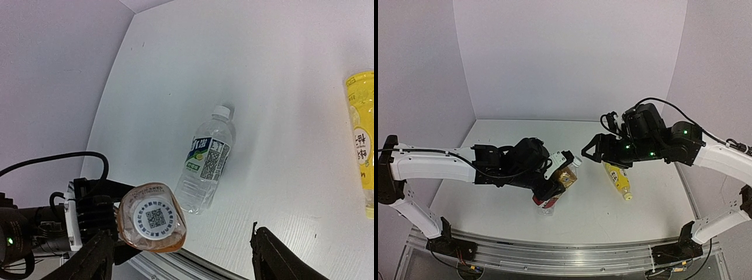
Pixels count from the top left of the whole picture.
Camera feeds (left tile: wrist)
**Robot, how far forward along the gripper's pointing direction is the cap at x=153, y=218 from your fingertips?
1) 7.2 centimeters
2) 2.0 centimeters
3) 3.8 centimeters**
3)

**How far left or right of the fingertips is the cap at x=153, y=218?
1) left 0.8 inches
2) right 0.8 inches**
1)

